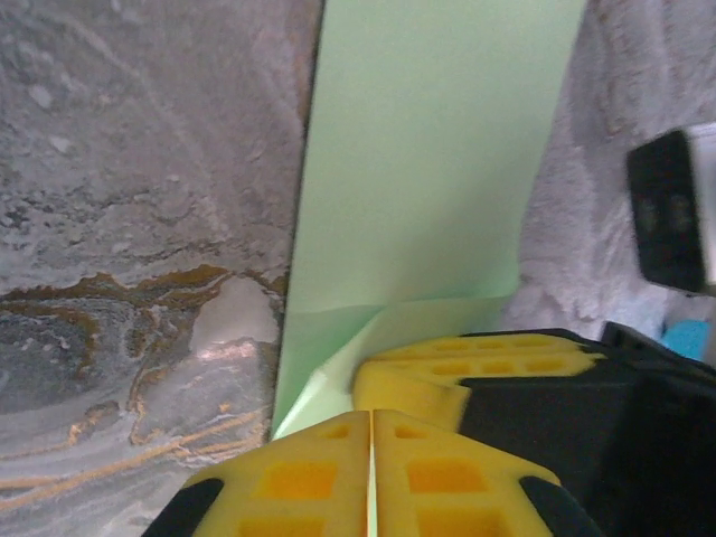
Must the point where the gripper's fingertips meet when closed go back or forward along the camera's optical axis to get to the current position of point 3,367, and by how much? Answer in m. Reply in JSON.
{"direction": "back", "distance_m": 0.020}

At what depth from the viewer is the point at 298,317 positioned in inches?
4.35

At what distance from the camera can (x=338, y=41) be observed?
0.090m

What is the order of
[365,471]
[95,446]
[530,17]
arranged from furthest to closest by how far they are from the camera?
1. [530,17]
2. [95,446]
3. [365,471]

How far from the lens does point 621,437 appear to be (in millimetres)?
98

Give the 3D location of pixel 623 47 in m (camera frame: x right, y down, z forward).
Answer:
(0.098, -0.084, 0.164)

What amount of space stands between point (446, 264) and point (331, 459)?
86 mm

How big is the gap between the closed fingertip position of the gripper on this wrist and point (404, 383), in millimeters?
23

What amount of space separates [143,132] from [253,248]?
32 mm

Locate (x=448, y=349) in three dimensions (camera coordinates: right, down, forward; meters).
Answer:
(0.027, 0.026, 0.140)

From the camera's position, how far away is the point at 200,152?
0.265 feet

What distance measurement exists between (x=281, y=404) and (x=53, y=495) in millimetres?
51

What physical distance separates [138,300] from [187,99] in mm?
38

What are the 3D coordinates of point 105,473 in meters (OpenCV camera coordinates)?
(-0.055, 0.044, 0.092)

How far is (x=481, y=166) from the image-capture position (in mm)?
136

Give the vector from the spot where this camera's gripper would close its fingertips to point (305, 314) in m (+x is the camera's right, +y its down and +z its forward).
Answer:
(-0.016, -0.023, 0.019)

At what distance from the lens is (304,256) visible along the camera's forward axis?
0.105m

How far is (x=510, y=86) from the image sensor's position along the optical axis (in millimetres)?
130

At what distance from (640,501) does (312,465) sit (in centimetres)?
8.1

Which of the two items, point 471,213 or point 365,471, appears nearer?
point 365,471

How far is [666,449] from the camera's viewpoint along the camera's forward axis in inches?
3.84

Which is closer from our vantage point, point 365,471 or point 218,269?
point 365,471

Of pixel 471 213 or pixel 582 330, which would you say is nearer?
pixel 471 213

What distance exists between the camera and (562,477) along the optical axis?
98 millimetres

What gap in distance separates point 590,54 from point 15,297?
177 millimetres

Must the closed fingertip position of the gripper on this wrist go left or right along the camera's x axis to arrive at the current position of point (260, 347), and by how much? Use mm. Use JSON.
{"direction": "left", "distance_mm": 26}

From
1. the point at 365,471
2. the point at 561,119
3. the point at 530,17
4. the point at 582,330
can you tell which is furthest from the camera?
the point at 582,330
